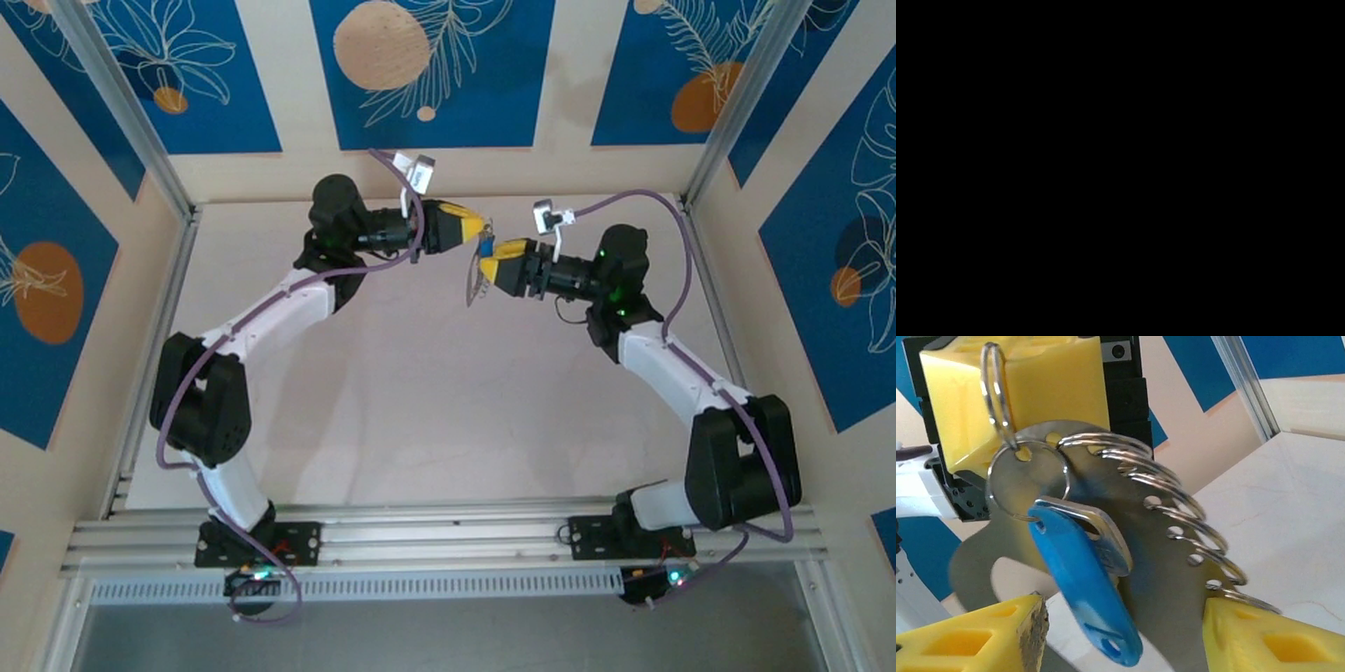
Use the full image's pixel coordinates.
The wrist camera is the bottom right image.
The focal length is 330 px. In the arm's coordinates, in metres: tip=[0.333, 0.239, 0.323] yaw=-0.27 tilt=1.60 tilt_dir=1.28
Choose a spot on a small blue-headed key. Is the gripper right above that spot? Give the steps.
Small blue-headed key: at (1084, 582)
Where the gripper would land: (1125, 611)
Gap right in the image: about 0.000 m
Gap up in the image: about -0.008 m, ignoring height (the point only appears above the landing spot because of the viewpoint)
Image right, in the arm's axes = (cos(yaw), sin(yaw)) = (cos(-0.27), sin(-0.27)) = (0.964, -0.267)
Image up, in the arm's axes = (-sin(yaw), cos(yaw)) = (0.267, 0.964)
Move = gap right * image right + gap up * image up = 0.000 * (0.964, -0.267) + (-0.008) * (0.267, 0.964) = (-0.002, -0.008) m
New position = tip + move = (0.333, 0.239) + (-0.002, -0.008) = (0.331, 0.231) m
Length of the move = sqrt((-0.002)^2 + (-0.008)^2) = 0.008 m
Lined up (within 0.02 m)? 0.008 < 0.02, so yes
